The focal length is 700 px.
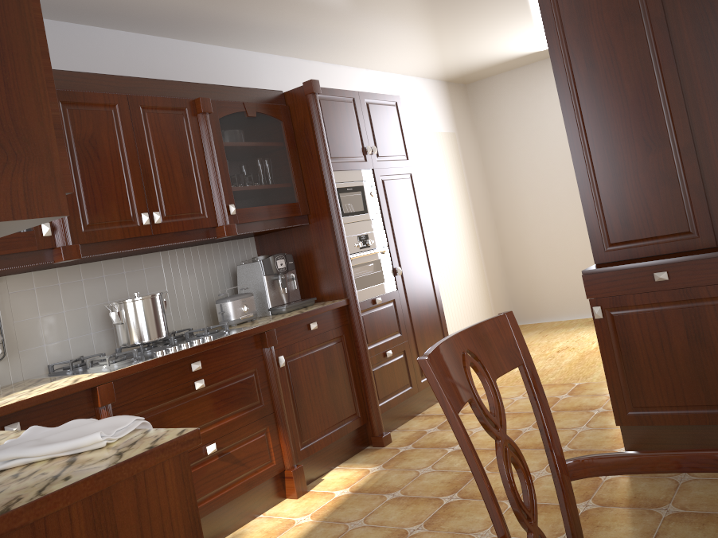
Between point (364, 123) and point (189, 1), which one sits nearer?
point (189, 1)

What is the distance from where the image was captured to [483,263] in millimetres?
6674

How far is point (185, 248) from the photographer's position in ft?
12.4

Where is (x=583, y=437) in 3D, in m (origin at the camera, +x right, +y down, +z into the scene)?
(1.05, 0.78, 3.38)

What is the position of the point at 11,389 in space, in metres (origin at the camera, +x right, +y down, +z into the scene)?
(-1.33, 0.46, 2.75)

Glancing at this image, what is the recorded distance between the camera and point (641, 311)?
2904 millimetres

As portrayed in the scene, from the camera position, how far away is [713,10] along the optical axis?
2.73 metres

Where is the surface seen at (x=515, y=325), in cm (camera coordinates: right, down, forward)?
(27, 10, 122)

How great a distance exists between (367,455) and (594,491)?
1337 mm

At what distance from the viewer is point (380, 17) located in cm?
425

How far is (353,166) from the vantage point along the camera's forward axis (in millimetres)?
4150

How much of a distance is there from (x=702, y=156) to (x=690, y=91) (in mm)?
269

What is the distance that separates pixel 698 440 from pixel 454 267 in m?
3.40

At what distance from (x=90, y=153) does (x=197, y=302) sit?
118 centimetres

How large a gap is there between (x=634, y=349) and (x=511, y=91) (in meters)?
4.30

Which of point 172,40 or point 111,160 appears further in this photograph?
point 172,40

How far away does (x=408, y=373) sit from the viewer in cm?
433

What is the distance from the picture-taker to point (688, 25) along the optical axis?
9.16 ft

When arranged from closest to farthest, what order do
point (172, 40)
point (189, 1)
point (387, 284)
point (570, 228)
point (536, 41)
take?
point (189, 1) → point (172, 40) → point (387, 284) → point (536, 41) → point (570, 228)

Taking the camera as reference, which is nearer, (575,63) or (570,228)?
(575,63)

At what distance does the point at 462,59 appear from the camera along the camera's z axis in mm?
5807

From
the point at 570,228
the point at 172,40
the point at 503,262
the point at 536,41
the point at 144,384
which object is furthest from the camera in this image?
the point at 503,262

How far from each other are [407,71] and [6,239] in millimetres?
4038
